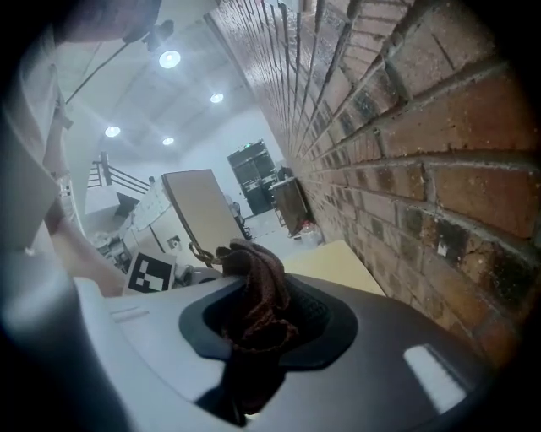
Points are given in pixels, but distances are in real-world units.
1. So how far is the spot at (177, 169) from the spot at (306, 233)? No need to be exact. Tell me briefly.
Close to 5.9 m.
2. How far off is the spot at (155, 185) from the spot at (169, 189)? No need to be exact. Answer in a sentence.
That's roughly 0.3 m.
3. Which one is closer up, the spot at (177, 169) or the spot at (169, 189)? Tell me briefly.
the spot at (169, 189)
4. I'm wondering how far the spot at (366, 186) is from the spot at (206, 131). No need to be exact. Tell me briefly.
Best guess: 6.2 m.
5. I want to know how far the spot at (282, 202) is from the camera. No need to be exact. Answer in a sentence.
It's 2.0 m away.
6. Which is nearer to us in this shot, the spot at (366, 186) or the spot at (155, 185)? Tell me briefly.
Looks like the spot at (366, 186).
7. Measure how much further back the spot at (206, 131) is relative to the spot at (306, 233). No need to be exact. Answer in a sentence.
It's 2.9 m deeper.
